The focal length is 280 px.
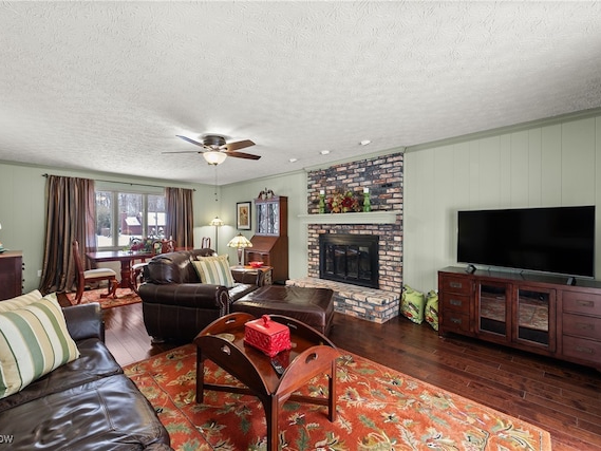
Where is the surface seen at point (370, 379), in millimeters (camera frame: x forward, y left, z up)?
(2287, -558, -1241)

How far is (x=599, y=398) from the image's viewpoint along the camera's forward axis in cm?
212

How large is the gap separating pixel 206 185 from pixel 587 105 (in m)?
6.74

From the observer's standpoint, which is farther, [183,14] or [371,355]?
[371,355]

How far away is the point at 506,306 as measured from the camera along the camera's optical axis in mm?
2795

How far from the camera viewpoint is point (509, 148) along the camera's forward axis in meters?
3.14

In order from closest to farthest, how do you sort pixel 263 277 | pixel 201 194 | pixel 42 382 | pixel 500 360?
1. pixel 42 382
2. pixel 500 360
3. pixel 263 277
4. pixel 201 194

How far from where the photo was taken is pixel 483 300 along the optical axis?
2.94 meters

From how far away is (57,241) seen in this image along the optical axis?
16.5 feet

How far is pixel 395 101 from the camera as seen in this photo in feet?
8.14

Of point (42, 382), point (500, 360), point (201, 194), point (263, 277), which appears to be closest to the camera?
point (42, 382)

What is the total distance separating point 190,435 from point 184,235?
18.3 ft

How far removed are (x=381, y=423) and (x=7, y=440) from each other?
183cm

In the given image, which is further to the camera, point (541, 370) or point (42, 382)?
point (541, 370)

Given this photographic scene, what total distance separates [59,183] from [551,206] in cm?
727

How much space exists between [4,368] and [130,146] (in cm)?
312

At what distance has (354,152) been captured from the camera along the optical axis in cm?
418

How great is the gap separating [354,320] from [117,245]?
5.08m

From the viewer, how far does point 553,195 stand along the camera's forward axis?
2900 mm

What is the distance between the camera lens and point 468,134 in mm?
3370

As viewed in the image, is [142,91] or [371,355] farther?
[371,355]

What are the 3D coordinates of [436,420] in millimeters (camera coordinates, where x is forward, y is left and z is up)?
(1836, -871, -1254)

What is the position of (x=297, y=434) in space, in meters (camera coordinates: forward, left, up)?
(1.68, 0.02, -1.24)
